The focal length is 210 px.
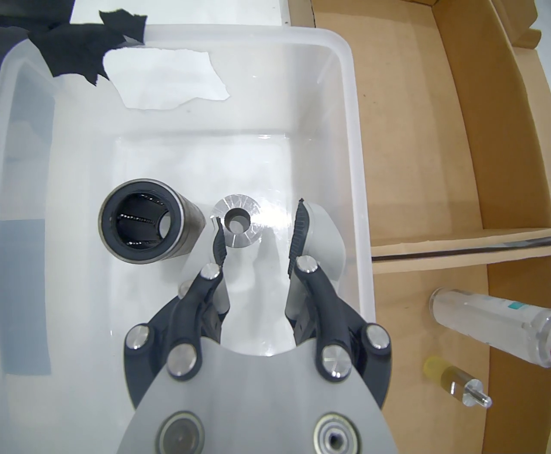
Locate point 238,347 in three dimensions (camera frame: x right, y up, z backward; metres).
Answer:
(-0.027, -0.117, -0.185)

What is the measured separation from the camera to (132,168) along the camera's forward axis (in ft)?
0.626

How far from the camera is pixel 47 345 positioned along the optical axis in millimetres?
167

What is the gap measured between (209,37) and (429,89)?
25.9 centimetres

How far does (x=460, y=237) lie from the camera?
0.151 meters

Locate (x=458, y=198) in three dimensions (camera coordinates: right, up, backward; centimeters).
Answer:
(21.3, 2.3, -21.6)

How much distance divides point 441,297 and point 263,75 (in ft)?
0.835

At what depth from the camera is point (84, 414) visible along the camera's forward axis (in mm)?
163

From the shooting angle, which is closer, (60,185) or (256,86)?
(256,86)

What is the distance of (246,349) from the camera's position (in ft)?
0.607

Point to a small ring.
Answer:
(236, 223)

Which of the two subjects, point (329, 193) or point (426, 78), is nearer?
point (329, 193)

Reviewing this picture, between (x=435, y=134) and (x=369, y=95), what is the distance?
8.9cm

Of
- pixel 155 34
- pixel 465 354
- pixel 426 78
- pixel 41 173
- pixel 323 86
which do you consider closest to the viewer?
pixel 155 34

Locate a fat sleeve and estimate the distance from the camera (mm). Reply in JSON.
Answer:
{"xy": [145, 219], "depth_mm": 151}

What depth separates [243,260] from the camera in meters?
0.193

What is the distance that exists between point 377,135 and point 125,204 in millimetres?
239

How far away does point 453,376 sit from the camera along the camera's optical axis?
16.6cm

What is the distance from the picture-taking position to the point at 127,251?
11.9cm
